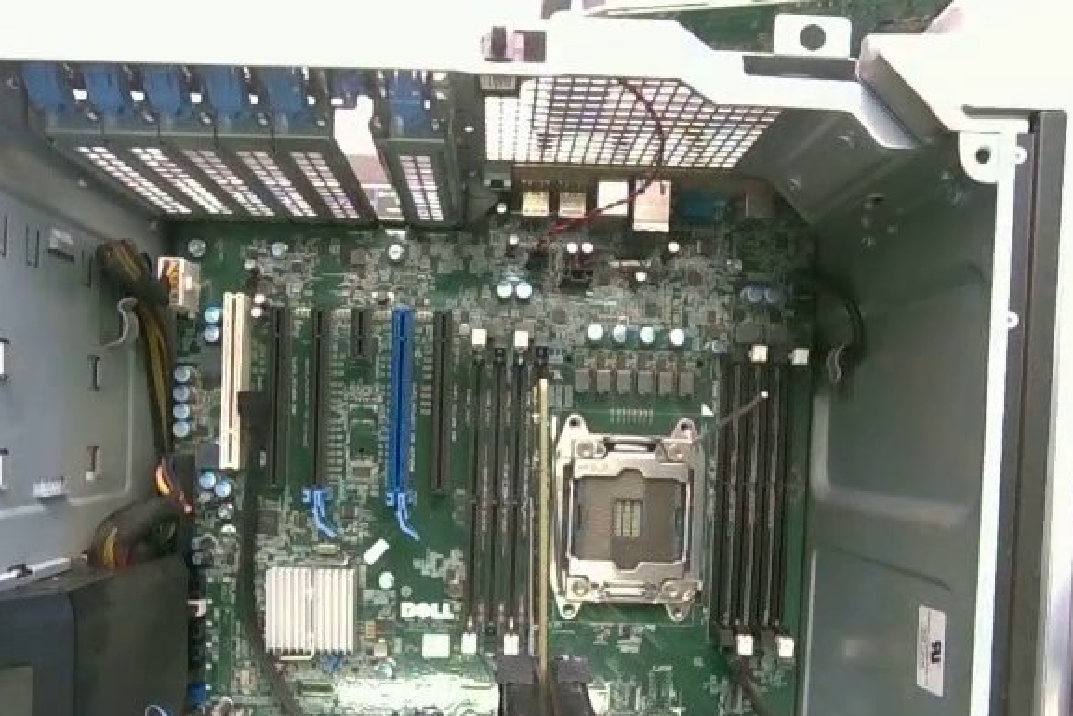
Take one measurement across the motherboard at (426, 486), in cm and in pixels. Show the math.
True size ≈ 30.5 cm
Edges: (196, 496), (804, 472)
Size in the image = √((804 - 196)² + (496 - 472)²) = 608 px
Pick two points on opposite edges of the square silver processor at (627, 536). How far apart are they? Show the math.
True size ≈ 8.4 cm
Edges: (627, 602), (629, 435)
Size in the image = √((629 - 627)² + (602 - 435)²) = 167 px
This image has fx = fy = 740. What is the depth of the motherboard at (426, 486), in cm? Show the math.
Distance = focal length · true size / size in the image = 740 · 30.5 / 608 = 37.1 cm
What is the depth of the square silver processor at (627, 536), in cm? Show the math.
Distance = focal length · true size / size in the image = 740 · 8.4 / 167 = 37.2 cm
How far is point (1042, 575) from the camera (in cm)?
22.4
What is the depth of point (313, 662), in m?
0.373
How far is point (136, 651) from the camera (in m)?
0.299
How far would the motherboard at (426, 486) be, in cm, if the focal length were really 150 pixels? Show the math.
Distance = focal length · true size / size in the image = 150 · 30.5 / 608 = 7.5 cm
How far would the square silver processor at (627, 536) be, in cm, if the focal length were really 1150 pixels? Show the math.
Distance = focal length · true size / size in the image = 1150 · 8.4 / 167 = 57.8 cm
